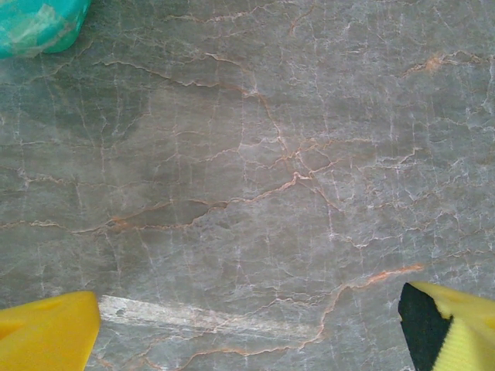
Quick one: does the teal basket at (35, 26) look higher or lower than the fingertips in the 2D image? The teal basket at (35, 26) is higher in the 2D image.
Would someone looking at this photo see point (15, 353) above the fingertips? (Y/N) N.
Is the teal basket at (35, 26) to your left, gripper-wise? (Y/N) Y
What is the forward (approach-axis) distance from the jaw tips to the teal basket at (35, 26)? The forward offset of the teal basket at (35, 26) from the gripper's fingertips along the gripper's axis is 2.8 cm.
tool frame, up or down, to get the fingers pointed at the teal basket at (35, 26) For pointing at the teal basket at (35, 26), the required vertical shift in the gripper frame is up.
